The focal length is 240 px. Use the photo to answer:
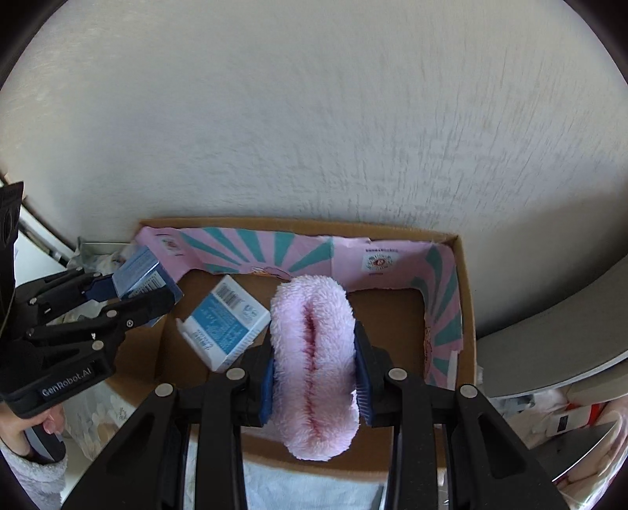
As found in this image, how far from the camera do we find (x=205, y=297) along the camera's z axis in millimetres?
250

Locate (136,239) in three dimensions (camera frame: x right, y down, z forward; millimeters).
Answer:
(-181, -29, 197)

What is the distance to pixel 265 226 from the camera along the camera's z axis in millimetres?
180

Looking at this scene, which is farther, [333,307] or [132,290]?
[132,290]

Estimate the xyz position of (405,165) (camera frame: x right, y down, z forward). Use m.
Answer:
(0.055, -0.061, 0.126)

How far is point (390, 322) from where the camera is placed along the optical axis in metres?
0.215

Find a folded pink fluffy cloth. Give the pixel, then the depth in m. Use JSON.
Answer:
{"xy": [314, 365], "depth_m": 0.088}

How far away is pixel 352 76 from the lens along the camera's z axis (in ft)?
0.272

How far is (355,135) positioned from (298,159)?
0.130ft

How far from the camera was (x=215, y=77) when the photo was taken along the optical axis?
0.086m

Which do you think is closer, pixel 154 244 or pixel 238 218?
pixel 238 218

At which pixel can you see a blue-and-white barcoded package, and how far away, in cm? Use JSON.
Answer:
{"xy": [225, 323], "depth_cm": 21.4}

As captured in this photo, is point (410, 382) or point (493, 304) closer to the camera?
point (410, 382)

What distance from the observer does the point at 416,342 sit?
0.660 ft

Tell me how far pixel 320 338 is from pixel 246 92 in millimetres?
124

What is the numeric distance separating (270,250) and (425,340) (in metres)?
0.159

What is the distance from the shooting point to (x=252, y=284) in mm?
250

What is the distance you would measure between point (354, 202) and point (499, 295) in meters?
0.244

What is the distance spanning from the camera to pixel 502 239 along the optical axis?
15.8 cm
